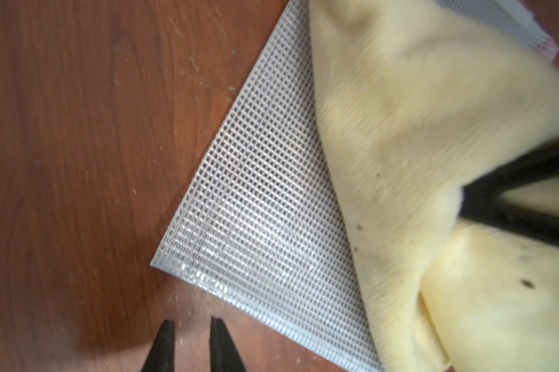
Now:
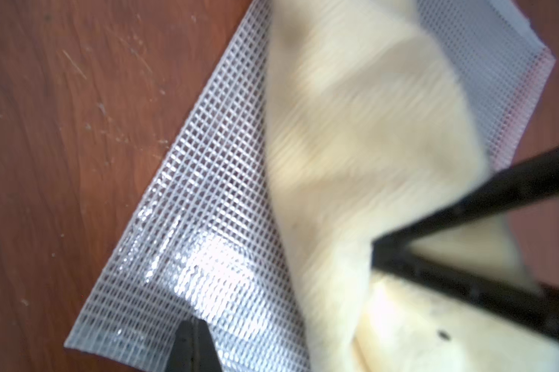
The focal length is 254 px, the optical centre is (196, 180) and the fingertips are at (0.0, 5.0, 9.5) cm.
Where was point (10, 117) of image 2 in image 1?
[133, 61]
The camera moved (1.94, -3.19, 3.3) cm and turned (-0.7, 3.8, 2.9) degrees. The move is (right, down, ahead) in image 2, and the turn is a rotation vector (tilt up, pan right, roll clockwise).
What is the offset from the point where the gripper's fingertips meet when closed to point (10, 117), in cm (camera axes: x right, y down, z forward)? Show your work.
Match in image 1: (133, 61)
Lens distortion: small
With the camera's turn undone = (133, 61) rotated by (0.7, -3.8, -2.9) degrees = (108, 59)
Disparity in x = 108 − 10 = 98 px
Pixels from centre = 108 − 196 = -88 px
Depth = (focal length × move right − pixels from centre × move ahead) / disparity = (254 × 1.94 − (-88) × 3.3) / 98 = (492.76 − (-290.4)) / 98 = 783.16 / 98 = 8.0 cm
Right of the camera = (x − centre x) × depth / focal length = (10 − 196) × 8.0 / 254 = -5.9 cm
Down from the camera = (y − centre y) × depth / focal length = (117 − 180) × 8.0 / 254 = -2.0 cm
From the fingertips = (right, down, depth) − fingertips = (-5.9, -2.0, 8.0) − (0.0, 5.0, 9.5) = (-5.9, -7.0, -1.5) cm
If I closed now, would that point be between the fingertips? no
